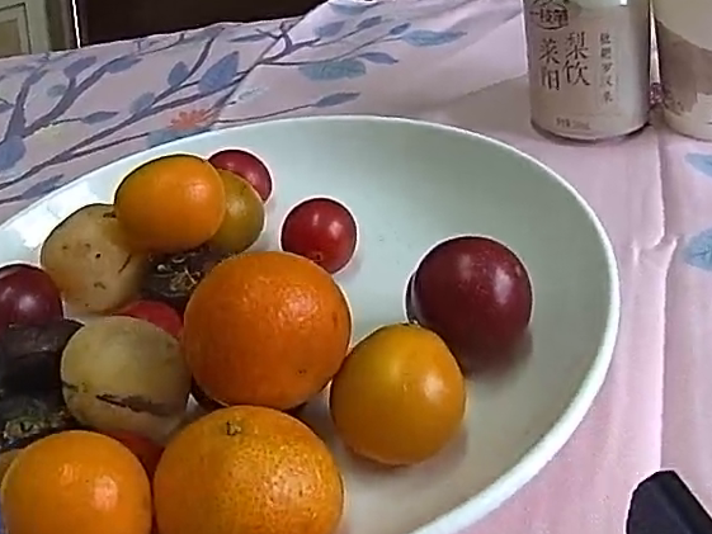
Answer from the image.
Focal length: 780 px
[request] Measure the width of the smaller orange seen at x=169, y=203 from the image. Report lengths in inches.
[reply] That'd be about 1.6 in.
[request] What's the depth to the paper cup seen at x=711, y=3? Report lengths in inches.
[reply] Roughly 12.1 in.
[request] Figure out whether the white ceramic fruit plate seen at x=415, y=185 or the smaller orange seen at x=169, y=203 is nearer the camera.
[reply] The smaller orange is the nearer one.
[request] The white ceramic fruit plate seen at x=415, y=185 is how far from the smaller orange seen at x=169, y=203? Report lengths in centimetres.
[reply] 11.1 cm
